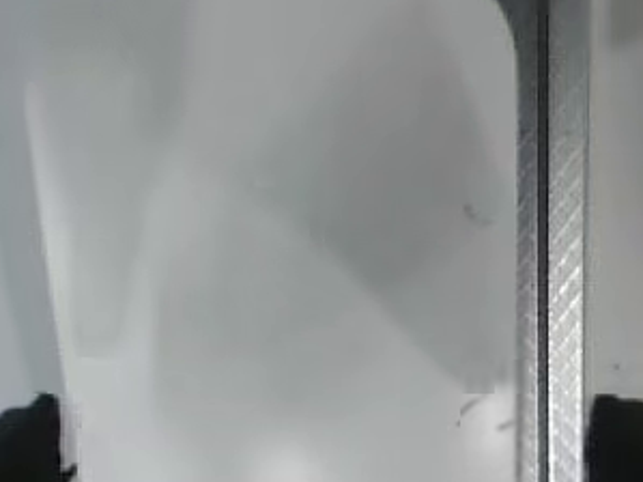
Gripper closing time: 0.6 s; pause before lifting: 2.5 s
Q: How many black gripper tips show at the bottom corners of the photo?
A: Two
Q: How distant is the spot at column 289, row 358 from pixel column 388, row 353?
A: 13 mm.
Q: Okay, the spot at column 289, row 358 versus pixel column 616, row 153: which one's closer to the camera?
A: The spot at column 289, row 358.
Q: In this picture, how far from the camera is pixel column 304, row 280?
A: 134 mm.
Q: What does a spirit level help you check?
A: It helps you check whether a surface is level or upright.
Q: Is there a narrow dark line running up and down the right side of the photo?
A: Yes, a narrow dark line runs up and down the right side.
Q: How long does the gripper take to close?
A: 0.6 s
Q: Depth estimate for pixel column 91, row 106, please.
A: 130 mm.
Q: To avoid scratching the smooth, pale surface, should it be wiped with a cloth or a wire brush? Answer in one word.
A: Cloth
